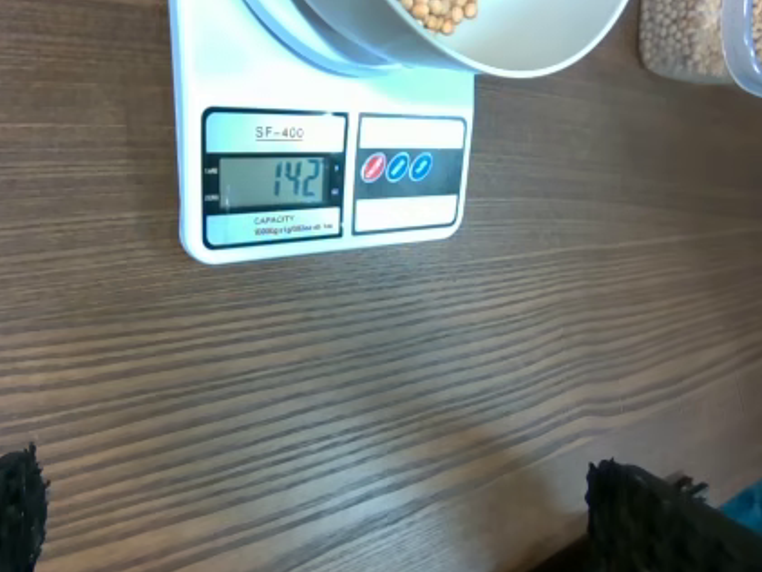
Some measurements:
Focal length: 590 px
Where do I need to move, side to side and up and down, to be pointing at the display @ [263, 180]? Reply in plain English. The planar move that aligns the end effector with the display @ [263, 180] is 2.7 cm left and 0.3 cm up.
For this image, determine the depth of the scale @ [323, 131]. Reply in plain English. The estimated depth of the scale @ [323, 131] from the camera is 25.1 cm.
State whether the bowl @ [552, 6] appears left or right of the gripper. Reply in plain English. Compared with the jaws, the bowl @ [552, 6] is off to the right.
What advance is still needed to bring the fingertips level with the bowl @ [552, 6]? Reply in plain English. The forward offset of the bowl @ [552, 6] from the gripper's fingertips along the gripper's axis is 18.9 cm.
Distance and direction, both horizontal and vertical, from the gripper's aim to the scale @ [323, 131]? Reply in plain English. Centering the claw on the scale @ [323, 131] means moving it 0.3 cm left and 1.9 cm up.
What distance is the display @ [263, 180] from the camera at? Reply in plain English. The display @ [263, 180] lies at roughly 24.1 cm from the camera.
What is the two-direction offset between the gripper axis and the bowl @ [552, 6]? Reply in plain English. The in-plane displacement from the gripper axis to the bowl @ [552, 6] amounts to 9.0 cm right and 6.8 cm up.
